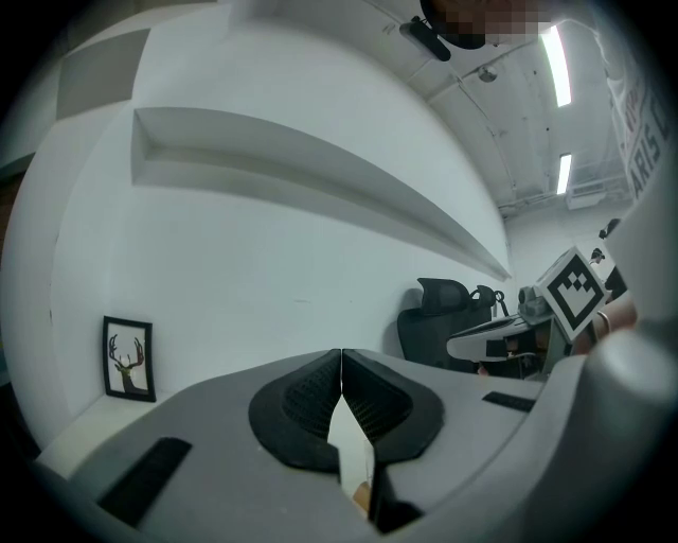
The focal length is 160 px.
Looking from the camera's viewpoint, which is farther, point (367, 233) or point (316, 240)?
point (367, 233)

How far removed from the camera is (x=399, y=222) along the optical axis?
72.2cm

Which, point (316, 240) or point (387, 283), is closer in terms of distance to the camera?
point (316, 240)

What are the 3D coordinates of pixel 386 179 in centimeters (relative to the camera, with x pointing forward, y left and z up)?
(51.3, -16.7, 32.7)

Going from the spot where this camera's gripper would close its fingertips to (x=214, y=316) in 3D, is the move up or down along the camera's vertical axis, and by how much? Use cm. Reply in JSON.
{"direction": "down", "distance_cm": 6.2}

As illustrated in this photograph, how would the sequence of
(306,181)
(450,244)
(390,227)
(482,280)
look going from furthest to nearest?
(482,280), (450,244), (390,227), (306,181)

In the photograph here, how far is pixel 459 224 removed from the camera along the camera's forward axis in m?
0.77

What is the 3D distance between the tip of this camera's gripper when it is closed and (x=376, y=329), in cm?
52.8

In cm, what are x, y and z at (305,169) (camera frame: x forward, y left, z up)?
(48.2, 11.3, 34.6)

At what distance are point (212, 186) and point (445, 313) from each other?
1.01 meters

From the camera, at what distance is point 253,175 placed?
1.352 feet

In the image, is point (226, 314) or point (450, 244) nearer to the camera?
point (226, 314)

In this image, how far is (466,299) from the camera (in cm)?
66.9

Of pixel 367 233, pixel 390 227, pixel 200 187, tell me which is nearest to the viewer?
pixel 200 187

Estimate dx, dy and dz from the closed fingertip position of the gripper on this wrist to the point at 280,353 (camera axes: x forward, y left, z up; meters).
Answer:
(0.301, 0.175, -0.180)

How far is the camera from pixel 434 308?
23.77 inches

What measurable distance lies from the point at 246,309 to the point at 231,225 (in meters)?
0.23

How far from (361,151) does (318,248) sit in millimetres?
340

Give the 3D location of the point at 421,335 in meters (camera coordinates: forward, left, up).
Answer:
(0.583, -0.332, -0.261)

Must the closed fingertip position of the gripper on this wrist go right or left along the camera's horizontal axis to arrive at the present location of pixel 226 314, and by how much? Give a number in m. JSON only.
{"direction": "left", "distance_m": 0.298}

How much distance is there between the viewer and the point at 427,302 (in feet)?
1.89

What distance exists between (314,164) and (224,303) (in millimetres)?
491

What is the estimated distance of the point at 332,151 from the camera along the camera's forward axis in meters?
0.40

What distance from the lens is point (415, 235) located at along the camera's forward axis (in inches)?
30.67

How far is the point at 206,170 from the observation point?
1.115ft

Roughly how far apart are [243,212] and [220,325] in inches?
12.17

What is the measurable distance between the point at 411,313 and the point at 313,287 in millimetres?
410
